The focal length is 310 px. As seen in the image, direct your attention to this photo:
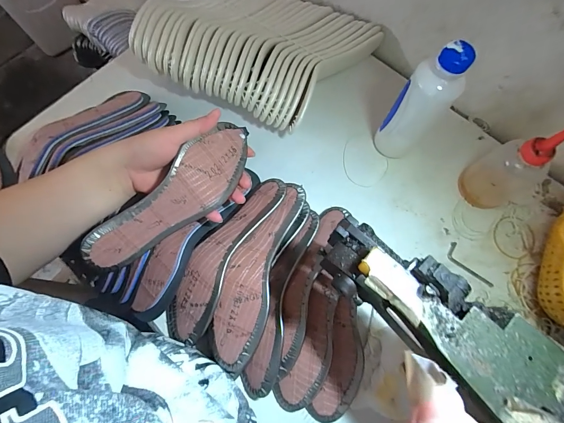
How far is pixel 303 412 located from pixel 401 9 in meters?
0.548

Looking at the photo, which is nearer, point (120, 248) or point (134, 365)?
point (134, 365)

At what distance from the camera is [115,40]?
753 millimetres

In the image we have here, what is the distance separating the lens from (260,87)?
426 millimetres

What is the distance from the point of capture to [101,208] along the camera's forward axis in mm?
346

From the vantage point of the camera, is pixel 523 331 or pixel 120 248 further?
pixel 120 248

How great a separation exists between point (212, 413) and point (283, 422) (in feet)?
0.415

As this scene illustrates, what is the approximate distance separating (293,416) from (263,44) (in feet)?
1.578

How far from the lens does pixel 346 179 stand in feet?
1.500

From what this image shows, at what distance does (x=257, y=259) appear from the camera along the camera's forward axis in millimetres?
362

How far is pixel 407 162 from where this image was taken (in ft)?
1.508

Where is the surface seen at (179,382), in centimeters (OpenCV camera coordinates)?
(-9.3, 15.6, 28.7)

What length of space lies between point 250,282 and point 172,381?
0.118m

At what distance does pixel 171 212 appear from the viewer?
1.158ft

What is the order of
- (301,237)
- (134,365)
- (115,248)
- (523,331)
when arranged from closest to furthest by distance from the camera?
(523,331)
(134,365)
(115,248)
(301,237)

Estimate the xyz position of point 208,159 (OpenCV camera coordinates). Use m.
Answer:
(-0.085, -0.060, 0.360)

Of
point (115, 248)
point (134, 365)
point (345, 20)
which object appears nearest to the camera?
point (134, 365)

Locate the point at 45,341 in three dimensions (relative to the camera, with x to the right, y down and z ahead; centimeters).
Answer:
(-15.4, 8.5, 20.5)

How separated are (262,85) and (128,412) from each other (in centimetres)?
38.2

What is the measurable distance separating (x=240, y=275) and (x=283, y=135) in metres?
0.228

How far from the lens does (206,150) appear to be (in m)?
0.362

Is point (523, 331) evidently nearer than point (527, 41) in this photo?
Yes

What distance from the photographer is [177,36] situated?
43.1cm
